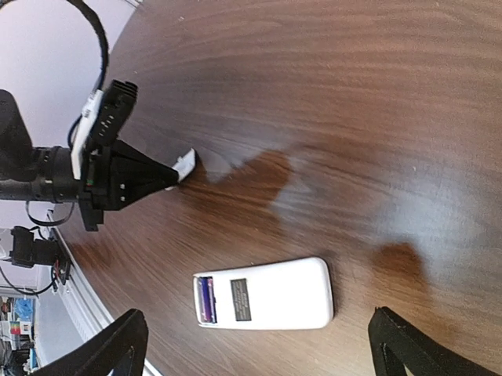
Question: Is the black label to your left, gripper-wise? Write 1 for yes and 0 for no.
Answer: 1

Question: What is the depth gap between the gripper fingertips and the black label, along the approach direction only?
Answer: Roughly 98 mm.

